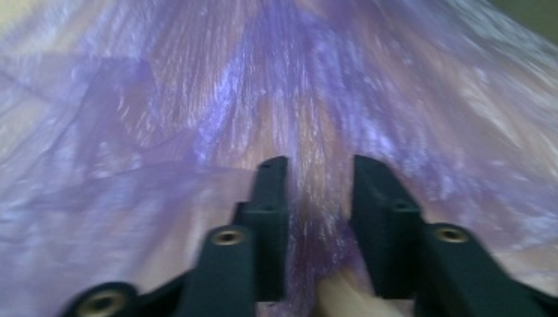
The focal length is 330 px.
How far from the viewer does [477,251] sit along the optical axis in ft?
0.207

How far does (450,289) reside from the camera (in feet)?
0.183

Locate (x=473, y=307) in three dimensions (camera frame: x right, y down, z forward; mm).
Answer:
(31, 23, 50)

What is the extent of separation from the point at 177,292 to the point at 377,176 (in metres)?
0.058

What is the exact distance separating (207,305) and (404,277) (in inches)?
1.86

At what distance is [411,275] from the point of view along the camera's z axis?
75 millimetres

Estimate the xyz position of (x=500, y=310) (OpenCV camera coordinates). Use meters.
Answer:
(0.034, 0.024, 0.049)

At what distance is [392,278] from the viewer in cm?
7.6

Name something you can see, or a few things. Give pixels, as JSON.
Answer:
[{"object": "bag", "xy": [317, 196]}]

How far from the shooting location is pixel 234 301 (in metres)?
0.053

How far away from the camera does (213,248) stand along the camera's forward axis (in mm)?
67

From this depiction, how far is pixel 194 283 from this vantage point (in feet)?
0.189

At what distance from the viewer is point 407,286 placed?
0.249ft
